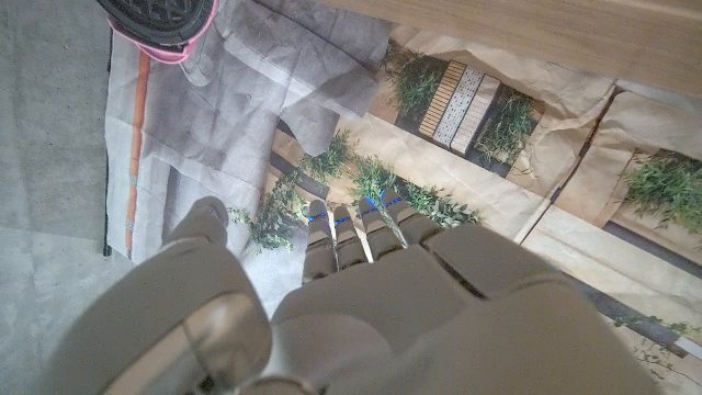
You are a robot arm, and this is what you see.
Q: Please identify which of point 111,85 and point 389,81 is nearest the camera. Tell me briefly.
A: Point 389,81 is in front.
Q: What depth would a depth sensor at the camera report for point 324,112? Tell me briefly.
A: It's roughly 51.2 centimetres from the lens.
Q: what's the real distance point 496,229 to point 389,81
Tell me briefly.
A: They're about 30.8 centimetres apart.
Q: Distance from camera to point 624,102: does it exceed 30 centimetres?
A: Yes.
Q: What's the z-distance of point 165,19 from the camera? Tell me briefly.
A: The camera is 20.4 centimetres from point 165,19.
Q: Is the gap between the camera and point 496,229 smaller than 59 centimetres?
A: Yes.
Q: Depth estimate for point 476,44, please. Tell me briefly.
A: Around 40.2 centimetres.
